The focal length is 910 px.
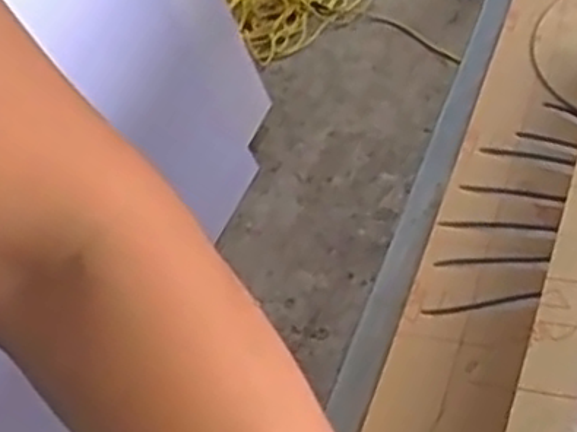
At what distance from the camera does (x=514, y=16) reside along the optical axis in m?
0.957

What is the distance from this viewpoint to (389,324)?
72.1 cm

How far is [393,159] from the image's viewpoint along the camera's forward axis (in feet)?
6.473

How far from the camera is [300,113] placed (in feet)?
7.035

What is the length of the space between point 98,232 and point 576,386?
38.3 centimetres

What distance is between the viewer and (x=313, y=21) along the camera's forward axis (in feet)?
7.900

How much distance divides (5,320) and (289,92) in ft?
6.464

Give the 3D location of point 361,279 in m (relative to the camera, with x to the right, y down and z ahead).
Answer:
(0.142, 0.123, 1.769)

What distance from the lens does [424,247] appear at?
773mm

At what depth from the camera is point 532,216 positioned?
77.2 centimetres

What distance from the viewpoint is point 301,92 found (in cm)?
227.0

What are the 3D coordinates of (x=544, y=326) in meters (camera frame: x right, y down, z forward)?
(0.181, 0.079, 0.630)

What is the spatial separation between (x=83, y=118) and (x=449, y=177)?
0.536m

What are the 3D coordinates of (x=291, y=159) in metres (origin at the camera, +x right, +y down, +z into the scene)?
(0.011, -0.122, 2.031)

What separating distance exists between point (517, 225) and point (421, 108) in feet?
4.294

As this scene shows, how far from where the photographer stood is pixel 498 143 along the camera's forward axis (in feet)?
2.737
